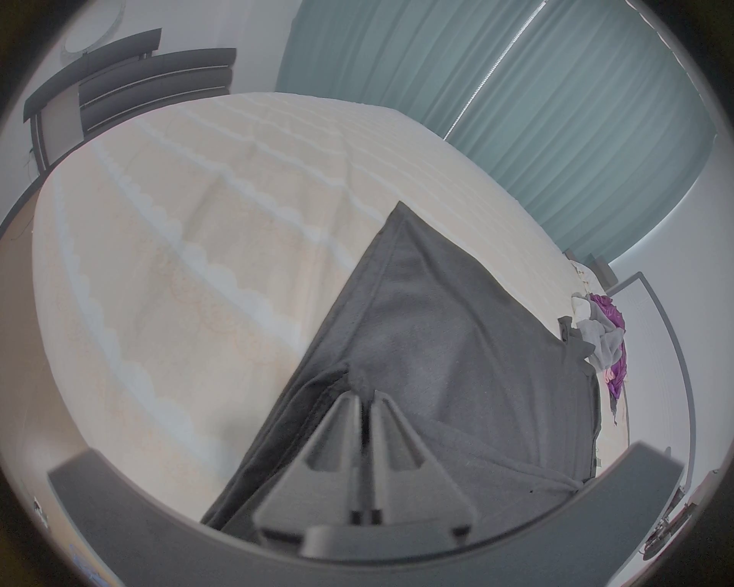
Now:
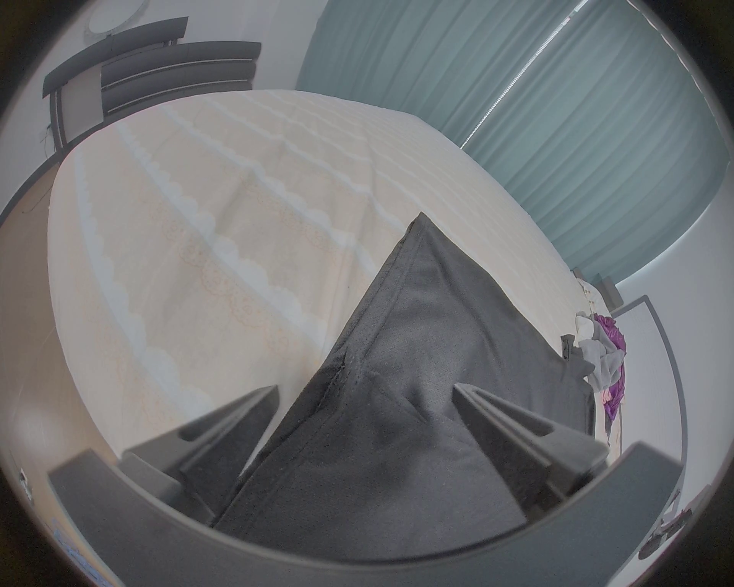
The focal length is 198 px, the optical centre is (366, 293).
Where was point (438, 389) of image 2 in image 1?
[428, 386]
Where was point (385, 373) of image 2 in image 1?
[366, 373]
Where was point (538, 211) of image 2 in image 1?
[526, 195]
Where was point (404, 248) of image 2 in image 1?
[383, 239]
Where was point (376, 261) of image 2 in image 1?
[353, 254]
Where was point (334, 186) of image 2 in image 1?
[307, 182]
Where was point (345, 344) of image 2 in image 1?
[322, 344]
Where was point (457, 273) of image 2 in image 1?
[442, 261]
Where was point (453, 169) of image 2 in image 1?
[435, 158]
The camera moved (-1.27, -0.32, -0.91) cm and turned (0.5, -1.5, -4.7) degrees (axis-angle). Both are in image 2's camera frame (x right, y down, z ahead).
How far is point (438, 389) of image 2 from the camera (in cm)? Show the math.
Match in image 1: (428, 386)
Lens distortion: too large to triangulate
Depth ≈ 13.1 cm
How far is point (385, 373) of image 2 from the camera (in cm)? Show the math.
Match in image 1: (366, 373)
Lens distortion: small
Corrected for the turn = (366, 373) rotated by (-0.5, 1.5, 4.7) degrees = (365, 375)
Shift in x = 365 - 385 = -20 px
Pixels from centre = 365 - 366 = -1 px
Depth = (focal length * move right - pixels from centre * move ahead) / shift = (198 * (-1.27) - (-1) * (-0.91)) / (-20) = (-251.46 - 0.91) / (-20) = -252.37 / (-20) = 12.6 cm
